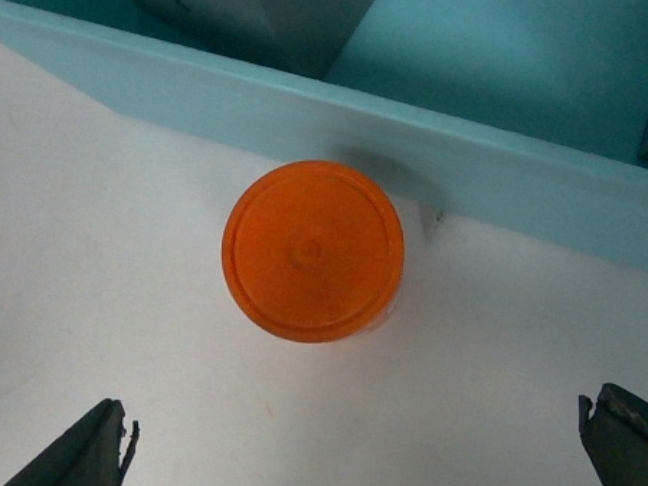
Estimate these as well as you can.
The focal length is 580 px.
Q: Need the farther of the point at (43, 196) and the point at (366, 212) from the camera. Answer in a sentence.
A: Depth comparison of the point at (43, 196) and the point at (366, 212): the farther is the point at (43, 196).
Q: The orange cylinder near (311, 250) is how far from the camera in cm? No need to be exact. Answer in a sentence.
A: The orange cylinder near (311, 250) lies at roughly 14 cm from the camera.
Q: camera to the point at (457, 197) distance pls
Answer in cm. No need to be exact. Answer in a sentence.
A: From where the picture was taken, the point at (457, 197) is about 18 cm away.
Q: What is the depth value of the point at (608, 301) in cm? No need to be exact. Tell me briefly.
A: The camera depth at the point at (608, 301) is 21 cm.
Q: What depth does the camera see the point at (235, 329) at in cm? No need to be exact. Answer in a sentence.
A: As far as I can tell, the point at (235, 329) is 22 cm from the camera.
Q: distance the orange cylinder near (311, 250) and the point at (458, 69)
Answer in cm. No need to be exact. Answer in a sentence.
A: The estimated distance from the point at (458, 69) to the orange cylinder near (311, 250) is 12 cm.
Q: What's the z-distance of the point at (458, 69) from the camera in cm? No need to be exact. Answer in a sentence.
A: The picture puts the point at (458, 69) at a depth of 22 cm.
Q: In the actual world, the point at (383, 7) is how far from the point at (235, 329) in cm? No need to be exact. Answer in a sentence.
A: The direct distance between the point at (383, 7) and the point at (235, 329) works out to 14 cm.
